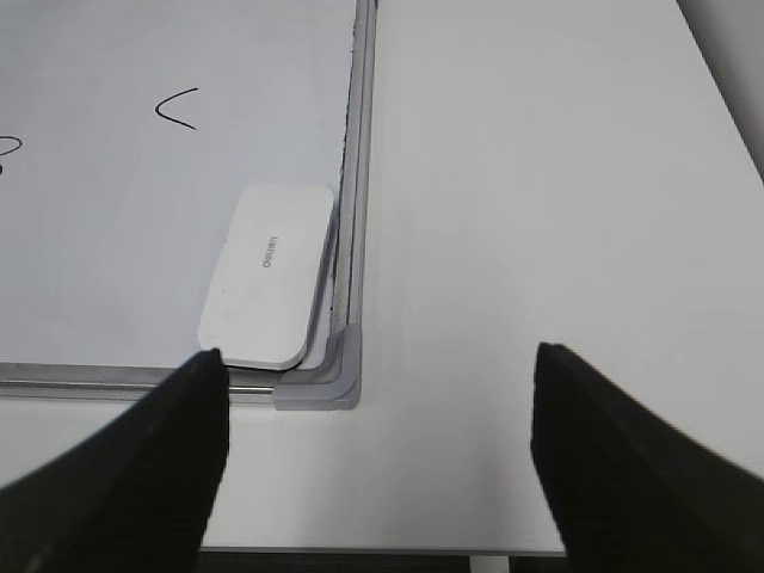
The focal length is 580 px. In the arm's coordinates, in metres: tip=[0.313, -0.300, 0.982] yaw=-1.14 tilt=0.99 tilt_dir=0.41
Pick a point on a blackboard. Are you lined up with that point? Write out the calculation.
Blackboard: at (319, 384)
Spot straight below the gripper: (361, 537)
Offset right in the image ~ -0.024 m
Offset up in the image ~ 0.076 m
Image right, in the arm's axes = (cos(yaw), sin(yaw)) = (cos(-1.14), sin(-1.14)) = (0.418, -0.909)
Image up, in the arm's axes = (-sin(yaw), cos(yaw)) = (0.909, 0.418)
Move = offset right * image right + offset up * image up = -0.024 * (0.418, -0.909) + 0.076 * (0.909, 0.418) = (0.059, 0.054) m
Goal = tip + move = (0.313, -0.300) + (0.059, 0.054) = (0.372, -0.246) m
Length of the move = sqrt(0.059**2 + 0.054**2) = 0.080 m
Lined up (within 0.02 m)? 0.080 >= 0.02, so no
